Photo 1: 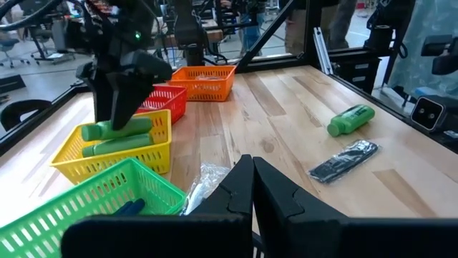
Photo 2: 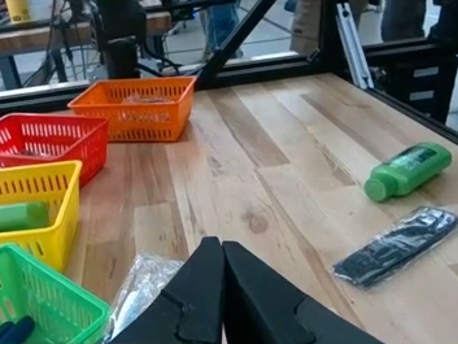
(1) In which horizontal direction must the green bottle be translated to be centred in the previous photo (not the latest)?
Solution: left
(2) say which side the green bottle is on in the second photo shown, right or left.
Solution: right
